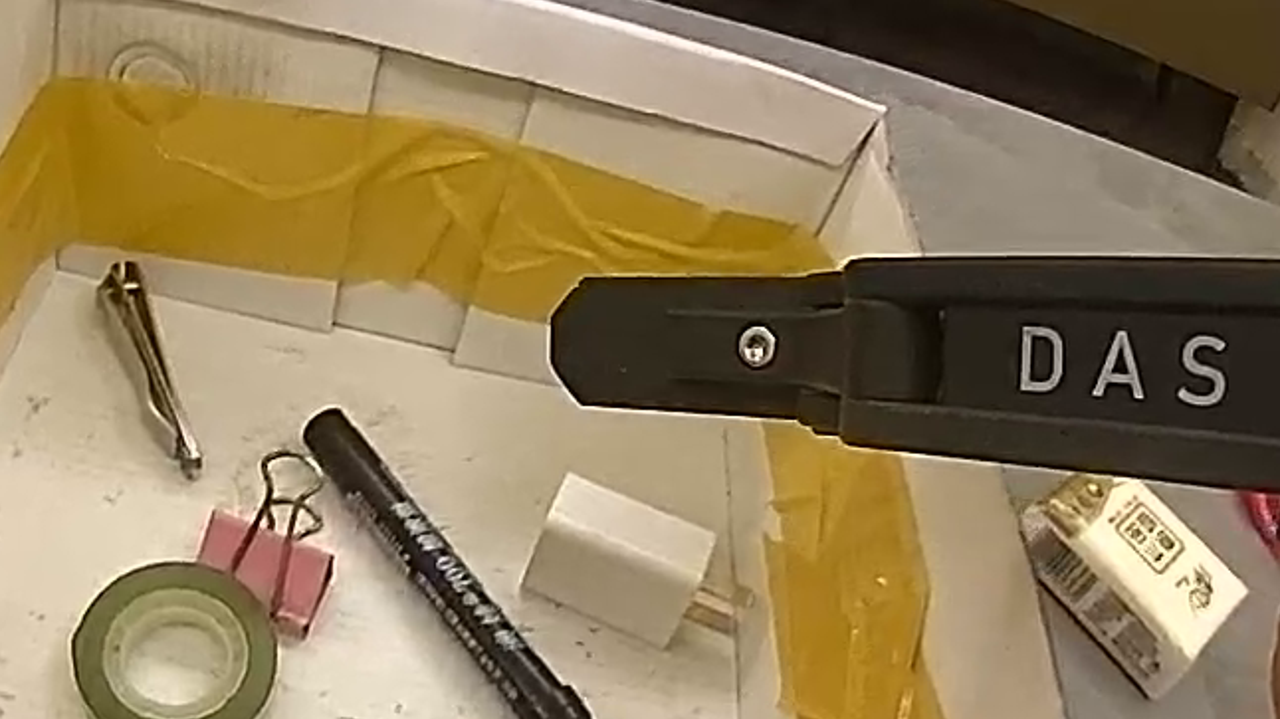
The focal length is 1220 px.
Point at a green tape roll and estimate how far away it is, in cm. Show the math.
Location: (175, 654)
Edge pixels: (72, 664), (276, 664)
Size in pixels = 276 - 72 = 204 px
True size ≈ 4.8 cm
Depth = focal length * true size / size in pixels = 1220 * 4.8 / 204 = 28.7 cm
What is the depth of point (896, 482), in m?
0.257
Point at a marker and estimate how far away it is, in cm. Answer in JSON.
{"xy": [549, 708], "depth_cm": 28.7}
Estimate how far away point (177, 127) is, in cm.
31.7
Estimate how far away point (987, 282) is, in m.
0.102
